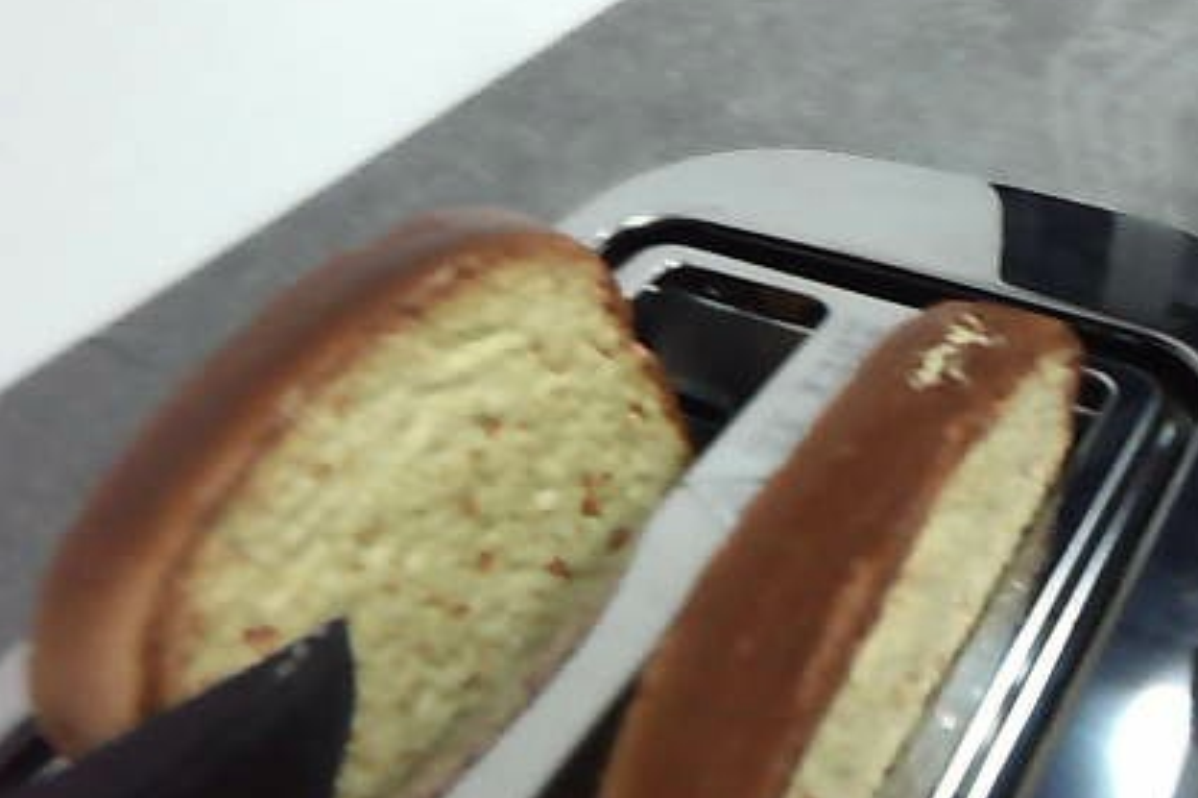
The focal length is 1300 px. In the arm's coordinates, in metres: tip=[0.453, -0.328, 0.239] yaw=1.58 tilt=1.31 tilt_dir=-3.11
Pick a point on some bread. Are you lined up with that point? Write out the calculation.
Bread: pixel (830, 626)
Where the gripper would land, going straight down: (777, 660)
Error right in the image ≈ 0.005 m
Error up in the image ≈ 0.002 m
Image right, in the arm's axes = (cos(yaw), sin(yaw)) = (cos(1.58), sin(1.58)) = (-0.009, 1.000)
Image up, in the arm's axes = (-sin(yaw), cos(yaw)) = (-1.000, -0.009)
Move = error right * image right + error up * image up = 0.005 * (-0.009, 1.000) + 0.002 * (-1.000, -0.009) = (-0.002, 0.005) m
New position = tip + move = (0.453, -0.328) + (-0.002, 0.005) = (0.451, -0.323) m
Length of the move = sqrt((-0.002)^2 + 0.005^2) = 0.005 m
Lined up (within 0.02 m)? 0.005 < 0.02, so yes
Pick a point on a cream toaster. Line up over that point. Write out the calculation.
Cream toaster: pixel (1190, 571)
Where the gripper would land, going straight down: (777, 660)
Error right in the image ≈ 0.054 m
Error up in the image ≈ 0.043 m
Image right, in the arm's axes = (cos(yaw), sin(yaw)) = (cos(1.58), sin(1.58)) = (-0.009, 1.000)
Image up, in the arm's axes = (-sin(yaw), cos(yaw)) = (-1.000, -0.009)
Move = error right * image right + error up * image up = 0.054 * (-0.009, 1.000) + 0.043 * (-1.000, -0.009) = (-0.043, 0.054) m
New position = tip + move = (0.453, -0.328) + (-0.043, 0.054) = (0.410, -0.274) m
Length of the move = sqrt((-0.043)^2 + 0.054^2) = 0.069 m
Lined up to begin with (within 0.02 m)? 0.069 >= 0.02, so no
